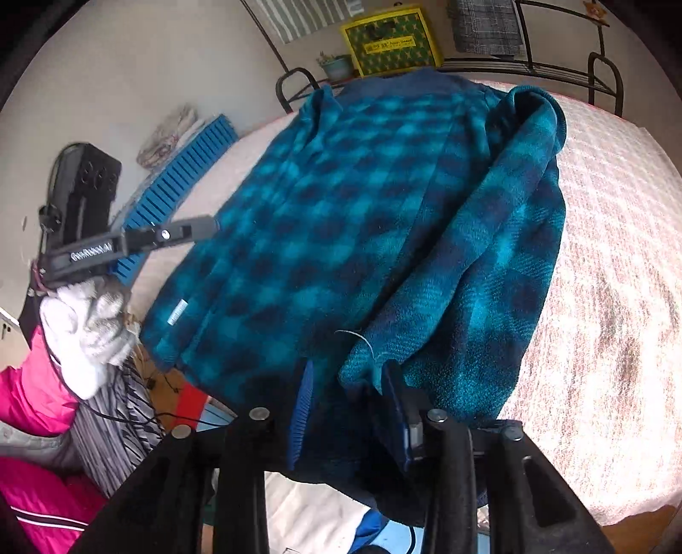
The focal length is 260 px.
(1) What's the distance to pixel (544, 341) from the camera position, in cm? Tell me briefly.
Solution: Pixel (544, 341) lies at roughly 14 centimeters from the camera.
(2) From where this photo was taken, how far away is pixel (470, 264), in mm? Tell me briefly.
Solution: From where the picture was taken, pixel (470, 264) is about 164 millimeters away.
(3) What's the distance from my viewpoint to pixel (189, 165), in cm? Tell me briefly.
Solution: Along the camera's viewing axis, pixel (189, 165) is 158 centimeters out.
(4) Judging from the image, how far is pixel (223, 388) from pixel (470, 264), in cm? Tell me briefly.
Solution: Pixel (223, 388) and pixel (470, 264) sit about 22 centimeters from each other.
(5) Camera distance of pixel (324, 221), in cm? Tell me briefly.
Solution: Pixel (324, 221) has a depth from the camera of 26 centimeters.
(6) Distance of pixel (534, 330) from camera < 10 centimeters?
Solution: no
